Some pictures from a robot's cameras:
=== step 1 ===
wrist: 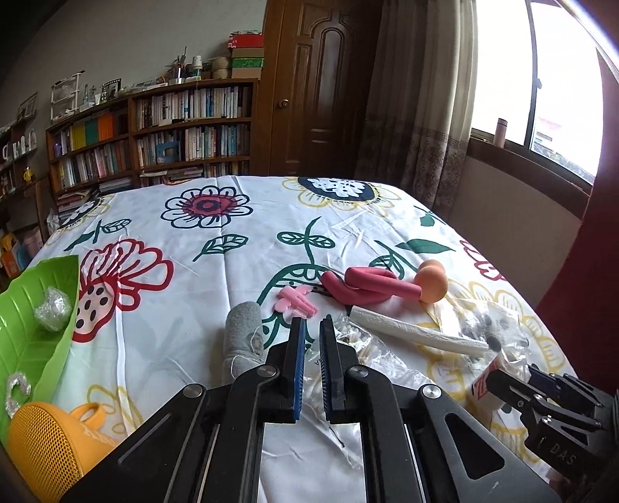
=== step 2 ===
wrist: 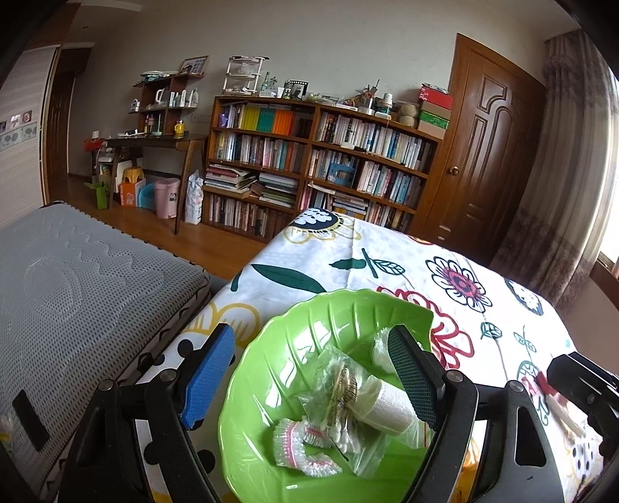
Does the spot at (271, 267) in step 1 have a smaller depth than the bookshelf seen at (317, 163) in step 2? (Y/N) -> Y.
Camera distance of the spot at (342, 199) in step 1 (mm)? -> 416 mm.
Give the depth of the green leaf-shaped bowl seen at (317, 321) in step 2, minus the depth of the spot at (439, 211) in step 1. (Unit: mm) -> -984 mm.
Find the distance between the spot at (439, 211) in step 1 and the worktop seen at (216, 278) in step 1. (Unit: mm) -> 1330 mm.
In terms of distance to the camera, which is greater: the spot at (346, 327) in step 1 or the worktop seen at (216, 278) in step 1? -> The worktop seen at (216, 278) in step 1.
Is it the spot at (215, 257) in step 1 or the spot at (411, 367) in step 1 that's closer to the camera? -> The spot at (411, 367) in step 1.
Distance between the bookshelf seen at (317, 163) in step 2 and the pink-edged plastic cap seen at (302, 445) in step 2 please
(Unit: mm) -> 1604 mm.
